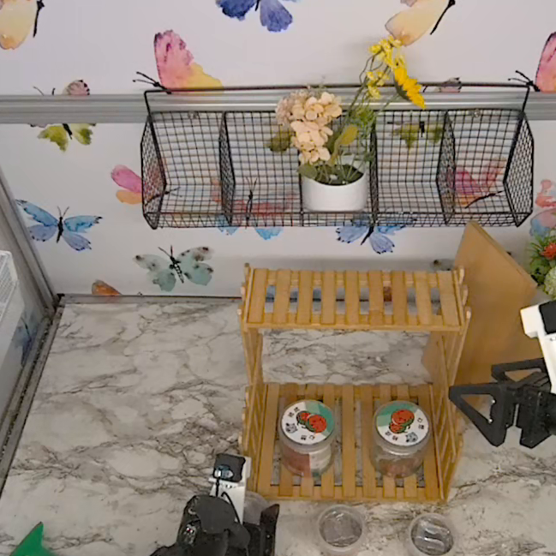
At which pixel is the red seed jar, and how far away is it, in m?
(342, 532), 0.873 m
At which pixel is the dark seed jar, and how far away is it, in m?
(431, 537), 0.873 m
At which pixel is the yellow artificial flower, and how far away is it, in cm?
(389, 66), 83.4 cm
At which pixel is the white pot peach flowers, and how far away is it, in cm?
(334, 167), 91.3 cm
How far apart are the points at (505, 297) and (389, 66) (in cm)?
33.9
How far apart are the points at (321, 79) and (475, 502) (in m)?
0.652
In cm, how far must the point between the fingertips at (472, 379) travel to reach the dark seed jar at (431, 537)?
25.9
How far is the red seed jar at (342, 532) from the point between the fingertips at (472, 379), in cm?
29.1
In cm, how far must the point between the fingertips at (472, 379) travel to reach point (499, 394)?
9.6
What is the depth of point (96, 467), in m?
1.004
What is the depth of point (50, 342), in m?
1.178
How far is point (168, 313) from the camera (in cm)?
122.1
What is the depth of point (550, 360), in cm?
64.5
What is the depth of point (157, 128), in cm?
96.2
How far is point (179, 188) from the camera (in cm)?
103.6
